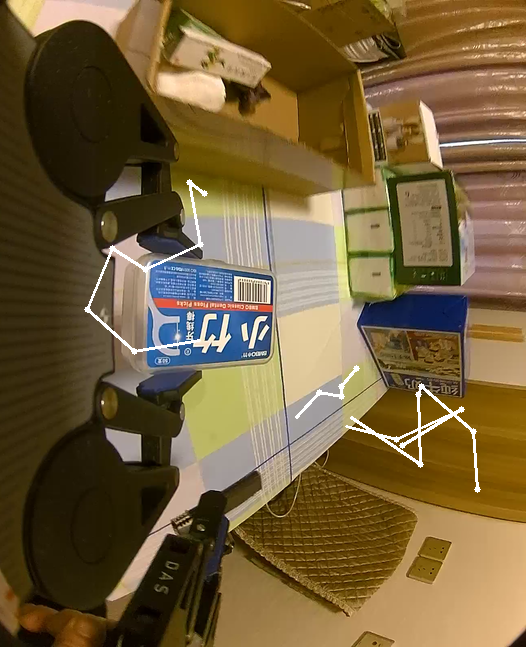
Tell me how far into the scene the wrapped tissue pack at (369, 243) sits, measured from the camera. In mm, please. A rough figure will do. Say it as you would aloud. Five hundred forty-one millimetres
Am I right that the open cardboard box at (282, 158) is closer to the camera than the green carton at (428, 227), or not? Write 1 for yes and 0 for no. 1
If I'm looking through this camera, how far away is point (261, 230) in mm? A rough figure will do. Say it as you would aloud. Four hundred eight millimetres
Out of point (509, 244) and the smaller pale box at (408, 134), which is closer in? The smaller pale box at (408, 134)
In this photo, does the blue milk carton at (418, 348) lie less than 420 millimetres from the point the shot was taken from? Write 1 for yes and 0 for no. 0
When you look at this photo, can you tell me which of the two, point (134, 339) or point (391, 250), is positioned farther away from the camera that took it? Point (391, 250)
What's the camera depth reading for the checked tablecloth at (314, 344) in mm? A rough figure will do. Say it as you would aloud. Five hundred eighteen millimetres
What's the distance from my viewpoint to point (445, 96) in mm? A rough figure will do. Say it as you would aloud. One thousand thirty-nine millimetres
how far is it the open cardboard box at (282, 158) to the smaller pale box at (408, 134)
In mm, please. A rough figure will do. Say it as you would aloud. Three hundred fifty-six millimetres
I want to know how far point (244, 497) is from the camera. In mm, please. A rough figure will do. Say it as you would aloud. One hundred ninety-nine millimetres
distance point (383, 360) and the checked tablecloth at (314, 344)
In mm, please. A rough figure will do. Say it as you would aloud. Two hundred sixty millimetres
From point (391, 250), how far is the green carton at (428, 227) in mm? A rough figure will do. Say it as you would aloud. Eighty-three millimetres
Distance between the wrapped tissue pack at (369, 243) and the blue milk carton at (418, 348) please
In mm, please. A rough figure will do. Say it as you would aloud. Two hundred forty-one millimetres
